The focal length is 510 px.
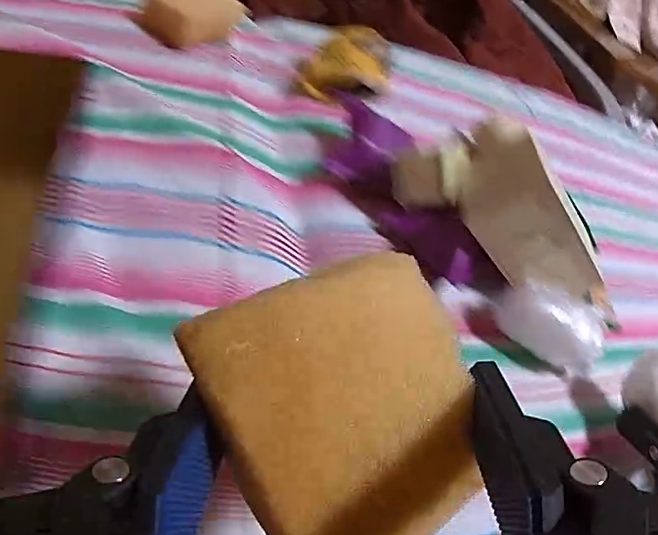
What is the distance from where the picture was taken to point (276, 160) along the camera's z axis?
324mm

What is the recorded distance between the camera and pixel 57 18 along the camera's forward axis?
33.5cm

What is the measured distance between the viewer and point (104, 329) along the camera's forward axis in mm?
204

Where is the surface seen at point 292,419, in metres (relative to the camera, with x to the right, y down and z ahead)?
(-0.007, 0.030, 0.099)

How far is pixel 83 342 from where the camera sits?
0.197 metres

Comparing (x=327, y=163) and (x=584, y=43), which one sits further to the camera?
(x=584, y=43)

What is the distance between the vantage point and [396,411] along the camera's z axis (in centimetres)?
10.6

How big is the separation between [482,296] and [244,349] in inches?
8.98

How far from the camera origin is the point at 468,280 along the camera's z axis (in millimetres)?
306

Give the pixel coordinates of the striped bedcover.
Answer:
(201, 222)

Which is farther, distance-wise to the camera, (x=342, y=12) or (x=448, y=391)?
(x=342, y=12)

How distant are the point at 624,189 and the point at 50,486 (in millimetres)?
600

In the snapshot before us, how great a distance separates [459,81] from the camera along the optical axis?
1.692 feet

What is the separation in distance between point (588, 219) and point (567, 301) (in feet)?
0.674

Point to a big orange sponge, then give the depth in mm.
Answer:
[335,404], 103 mm

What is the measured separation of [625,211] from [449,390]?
0.483 m

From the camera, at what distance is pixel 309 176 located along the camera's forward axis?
32.1cm

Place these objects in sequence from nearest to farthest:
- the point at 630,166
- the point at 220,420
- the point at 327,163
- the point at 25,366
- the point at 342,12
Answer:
the point at 220,420 → the point at 25,366 → the point at 327,163 → the point at 630,166 → the point at 342,12

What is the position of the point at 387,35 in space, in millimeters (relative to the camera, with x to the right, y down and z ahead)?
(80, -321, 654)
